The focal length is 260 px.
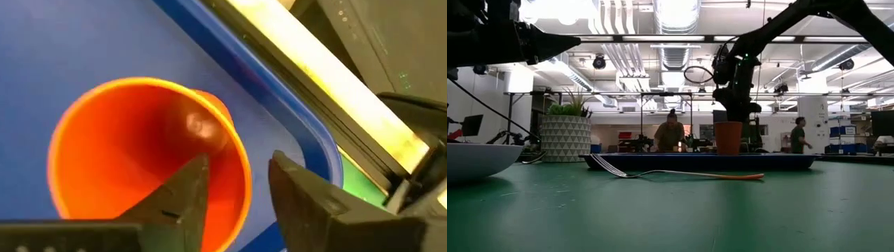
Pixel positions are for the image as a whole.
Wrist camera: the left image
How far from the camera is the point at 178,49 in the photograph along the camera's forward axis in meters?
0.192

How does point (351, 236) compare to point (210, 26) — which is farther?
point (210, 26)

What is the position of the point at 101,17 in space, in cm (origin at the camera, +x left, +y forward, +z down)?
(9.3, 19.3, -8.3)

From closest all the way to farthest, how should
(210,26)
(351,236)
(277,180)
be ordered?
(351,236) < (277,180) < (210,26)

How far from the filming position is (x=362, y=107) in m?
0.175

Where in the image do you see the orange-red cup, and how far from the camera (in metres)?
(142,163), 0.147 metres

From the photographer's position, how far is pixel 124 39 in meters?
0.195

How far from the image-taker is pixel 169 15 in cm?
18.9

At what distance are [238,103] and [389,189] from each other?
125 millimetres

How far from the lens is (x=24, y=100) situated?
0.212 meters

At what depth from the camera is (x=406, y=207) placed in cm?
16.7

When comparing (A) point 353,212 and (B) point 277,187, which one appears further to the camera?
(B) point 277,187

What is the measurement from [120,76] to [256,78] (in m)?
0.109

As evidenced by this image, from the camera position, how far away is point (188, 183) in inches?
2.97

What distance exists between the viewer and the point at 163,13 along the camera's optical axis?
0.623 ft

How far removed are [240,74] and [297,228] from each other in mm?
124

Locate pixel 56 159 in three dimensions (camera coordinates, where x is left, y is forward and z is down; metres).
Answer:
(0.059, 0.089, 0.012)

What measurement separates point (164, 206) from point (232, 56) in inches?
5.06
